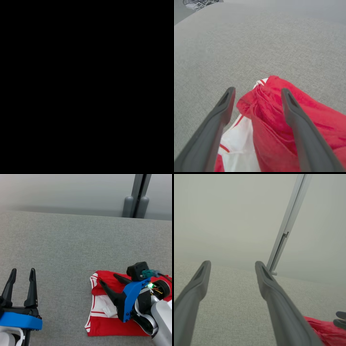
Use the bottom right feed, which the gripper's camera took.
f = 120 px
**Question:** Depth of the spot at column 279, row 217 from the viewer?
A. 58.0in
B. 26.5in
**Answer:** B.

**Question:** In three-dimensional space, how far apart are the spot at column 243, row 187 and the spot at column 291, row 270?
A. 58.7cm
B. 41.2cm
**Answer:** A.

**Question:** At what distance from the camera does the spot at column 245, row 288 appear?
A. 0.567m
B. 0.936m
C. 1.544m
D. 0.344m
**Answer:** D.

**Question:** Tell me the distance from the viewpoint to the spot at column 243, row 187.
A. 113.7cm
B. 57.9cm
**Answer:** B.

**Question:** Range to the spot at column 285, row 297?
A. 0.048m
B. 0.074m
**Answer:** B.

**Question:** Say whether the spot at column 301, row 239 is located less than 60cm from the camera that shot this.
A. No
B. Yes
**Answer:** A.

